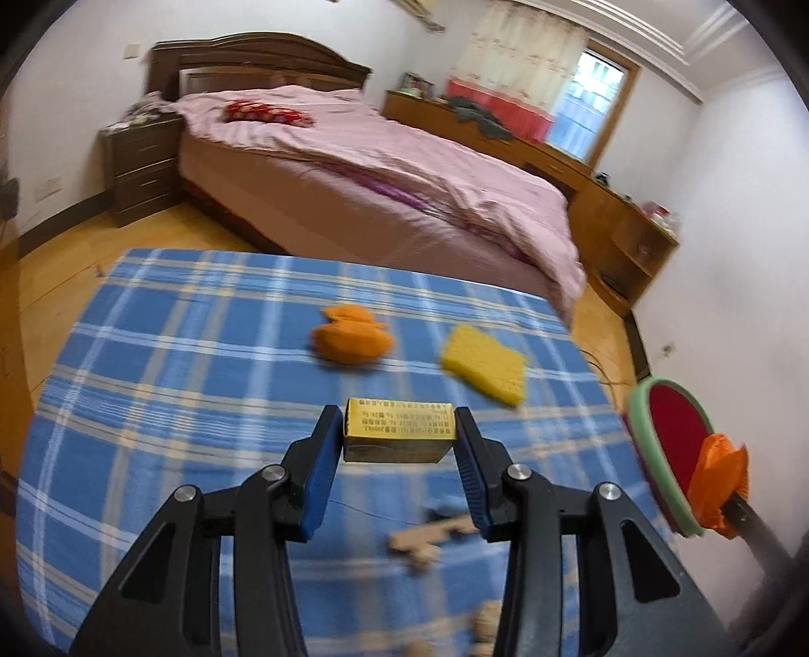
What's the overall length of the yellow sponge?
Answer:
3.4 inches
which one closer to camera, the blue plaid table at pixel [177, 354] or the yellow sponge?
Answer:
The blue plaid table
which one is more distant the wooden toy at pixel [430, 541] or the pink bed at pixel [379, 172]
Answer:
The pink bed
